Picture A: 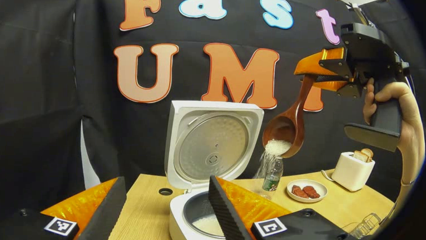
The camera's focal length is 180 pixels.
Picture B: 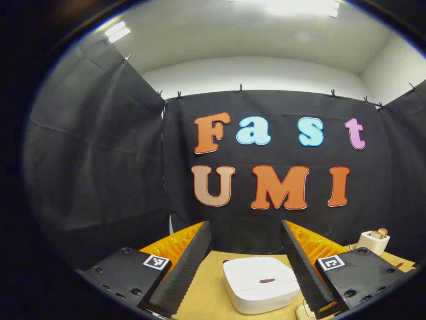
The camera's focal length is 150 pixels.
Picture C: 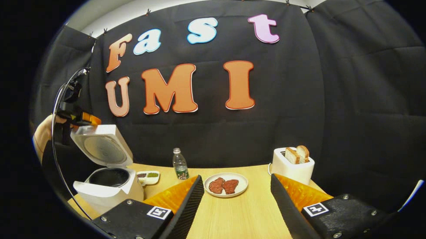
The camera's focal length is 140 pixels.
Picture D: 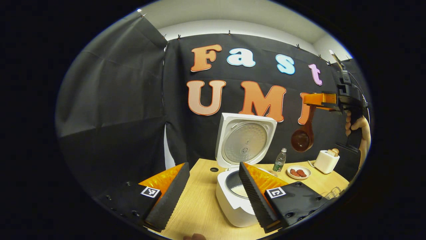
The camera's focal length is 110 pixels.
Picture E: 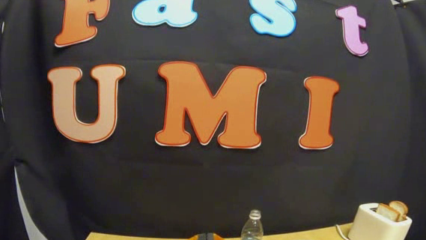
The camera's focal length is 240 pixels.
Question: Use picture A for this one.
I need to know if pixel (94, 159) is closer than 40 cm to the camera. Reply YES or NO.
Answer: NO

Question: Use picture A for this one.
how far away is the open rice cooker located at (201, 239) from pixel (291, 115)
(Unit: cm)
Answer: 29 cm

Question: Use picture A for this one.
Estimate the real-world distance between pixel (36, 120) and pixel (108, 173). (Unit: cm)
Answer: 57 cm

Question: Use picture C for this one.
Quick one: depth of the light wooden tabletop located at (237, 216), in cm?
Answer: 36 cm

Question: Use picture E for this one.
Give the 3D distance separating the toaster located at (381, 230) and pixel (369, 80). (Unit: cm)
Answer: 67 cm

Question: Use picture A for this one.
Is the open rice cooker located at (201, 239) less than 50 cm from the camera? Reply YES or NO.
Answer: YES

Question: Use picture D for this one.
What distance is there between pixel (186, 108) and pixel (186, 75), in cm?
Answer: 34 cm

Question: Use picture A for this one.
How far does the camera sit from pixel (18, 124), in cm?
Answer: 32 cm

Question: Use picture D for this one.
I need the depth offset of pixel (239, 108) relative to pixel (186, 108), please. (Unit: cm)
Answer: -15 cm

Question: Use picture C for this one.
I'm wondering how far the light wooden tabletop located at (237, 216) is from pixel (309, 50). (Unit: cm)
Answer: 108 cm

